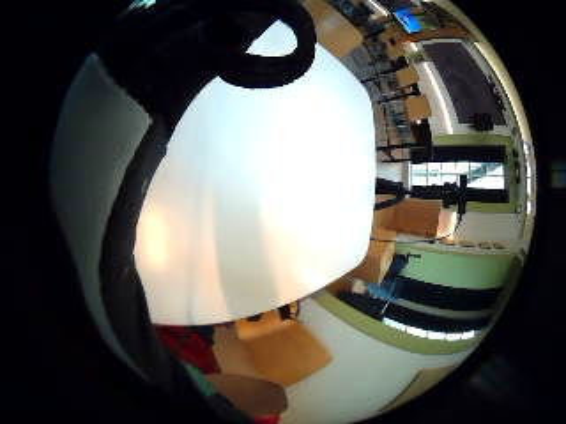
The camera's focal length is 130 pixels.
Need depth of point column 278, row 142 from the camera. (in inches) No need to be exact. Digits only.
9
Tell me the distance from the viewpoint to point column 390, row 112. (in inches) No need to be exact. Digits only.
90
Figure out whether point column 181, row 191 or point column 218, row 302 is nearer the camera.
point column 181, row 191
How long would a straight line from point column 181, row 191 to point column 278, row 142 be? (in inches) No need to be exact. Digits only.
7
